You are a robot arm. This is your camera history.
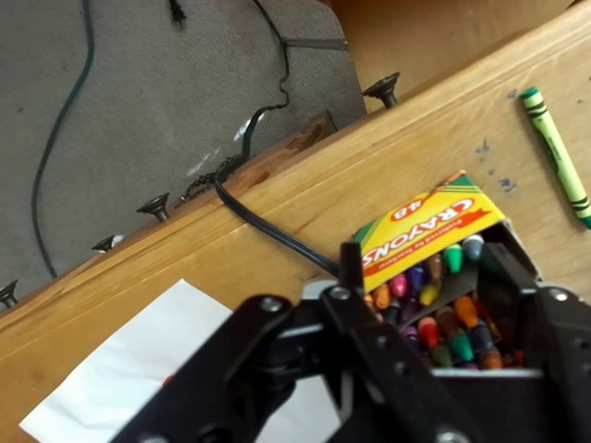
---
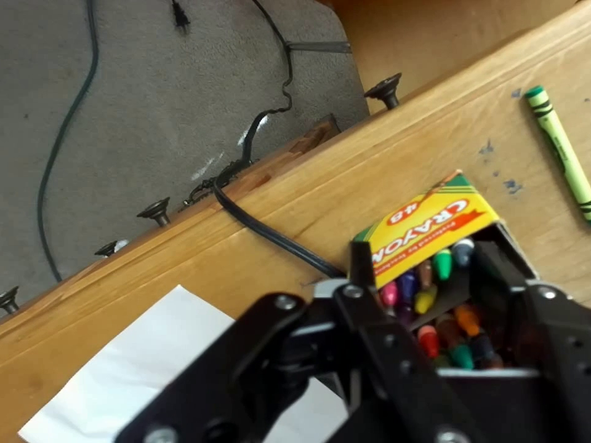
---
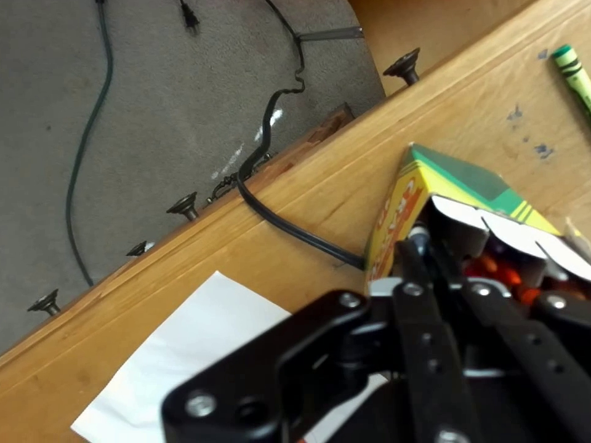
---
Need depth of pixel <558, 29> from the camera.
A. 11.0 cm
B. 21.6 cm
B.
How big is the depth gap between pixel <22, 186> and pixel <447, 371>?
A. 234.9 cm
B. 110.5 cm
B.
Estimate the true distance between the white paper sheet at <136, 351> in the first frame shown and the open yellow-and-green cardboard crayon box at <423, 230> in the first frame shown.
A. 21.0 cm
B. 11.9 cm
A.
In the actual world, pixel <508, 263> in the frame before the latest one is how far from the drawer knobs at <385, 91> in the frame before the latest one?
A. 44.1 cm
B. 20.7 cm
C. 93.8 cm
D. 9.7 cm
B.
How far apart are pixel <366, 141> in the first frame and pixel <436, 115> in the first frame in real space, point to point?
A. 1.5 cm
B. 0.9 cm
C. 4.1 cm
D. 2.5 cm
C.
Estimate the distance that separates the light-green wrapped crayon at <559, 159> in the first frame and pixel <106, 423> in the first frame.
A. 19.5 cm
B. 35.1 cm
B.
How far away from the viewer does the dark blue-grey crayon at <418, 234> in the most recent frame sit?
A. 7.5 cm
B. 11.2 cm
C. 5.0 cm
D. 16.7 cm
D.
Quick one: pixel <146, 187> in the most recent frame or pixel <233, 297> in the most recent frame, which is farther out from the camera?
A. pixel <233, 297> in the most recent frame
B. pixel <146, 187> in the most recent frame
B.
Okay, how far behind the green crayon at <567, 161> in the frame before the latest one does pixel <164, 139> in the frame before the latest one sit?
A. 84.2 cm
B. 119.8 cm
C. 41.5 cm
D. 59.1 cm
A.
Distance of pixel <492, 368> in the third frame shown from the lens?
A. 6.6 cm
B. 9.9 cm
B.
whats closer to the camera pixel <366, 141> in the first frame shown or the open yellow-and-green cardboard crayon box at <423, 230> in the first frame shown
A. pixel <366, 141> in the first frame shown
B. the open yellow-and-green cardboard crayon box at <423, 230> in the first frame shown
B.
